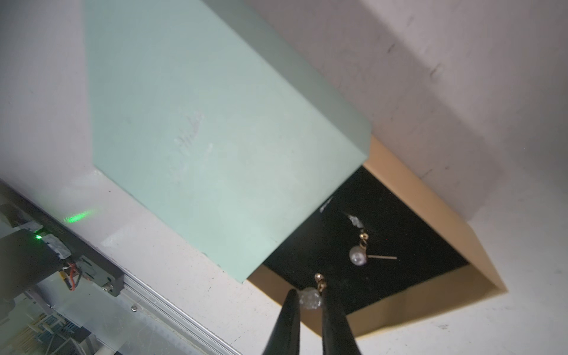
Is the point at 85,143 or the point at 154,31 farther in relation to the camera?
the point at 85,143

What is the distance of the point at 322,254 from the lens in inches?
4.64

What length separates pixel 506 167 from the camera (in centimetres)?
7.3

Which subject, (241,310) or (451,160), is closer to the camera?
(451,160)

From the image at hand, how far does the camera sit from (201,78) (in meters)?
0.06

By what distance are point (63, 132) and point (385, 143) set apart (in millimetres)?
226

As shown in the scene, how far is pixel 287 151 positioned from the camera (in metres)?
0.06

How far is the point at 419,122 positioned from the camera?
7.5 centimetres

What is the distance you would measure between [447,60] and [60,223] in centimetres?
38.9

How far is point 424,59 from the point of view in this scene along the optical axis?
6.6cm

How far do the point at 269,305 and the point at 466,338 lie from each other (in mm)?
135

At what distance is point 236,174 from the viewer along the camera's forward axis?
0.07 m

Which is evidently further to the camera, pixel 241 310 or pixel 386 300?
pixel 241 310

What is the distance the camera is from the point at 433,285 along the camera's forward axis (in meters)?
0.10

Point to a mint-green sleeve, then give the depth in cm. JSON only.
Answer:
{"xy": [215, 138], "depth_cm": 6.4}

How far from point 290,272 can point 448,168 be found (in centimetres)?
10.4

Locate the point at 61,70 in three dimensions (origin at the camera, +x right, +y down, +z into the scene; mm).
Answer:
(-141, -64, 123)

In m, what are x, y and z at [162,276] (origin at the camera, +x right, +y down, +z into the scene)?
(-0.138, 0.097, 0.217)
